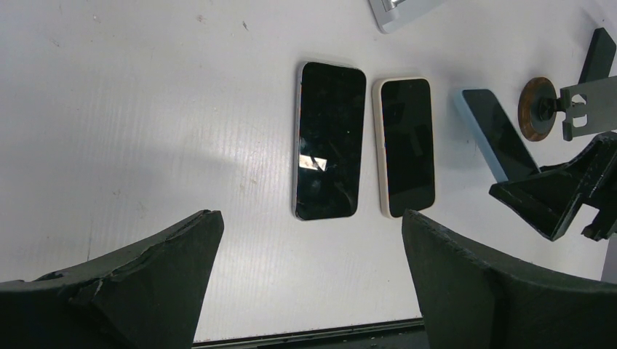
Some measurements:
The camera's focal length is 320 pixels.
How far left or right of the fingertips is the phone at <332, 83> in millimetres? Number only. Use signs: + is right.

19

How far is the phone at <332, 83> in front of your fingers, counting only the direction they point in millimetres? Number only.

171

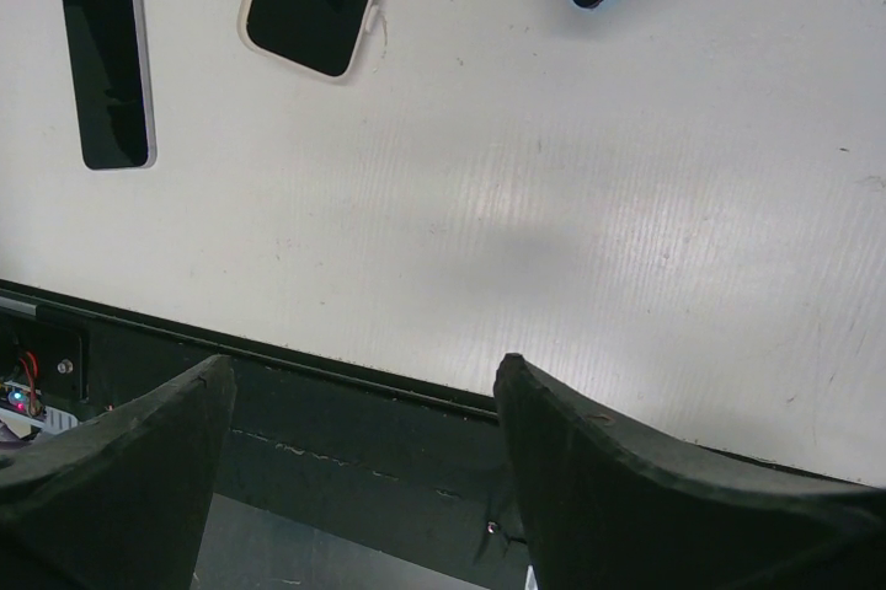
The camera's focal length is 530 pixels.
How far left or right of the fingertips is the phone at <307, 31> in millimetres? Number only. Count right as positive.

-37

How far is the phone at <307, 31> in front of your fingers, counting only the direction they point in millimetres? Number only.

244

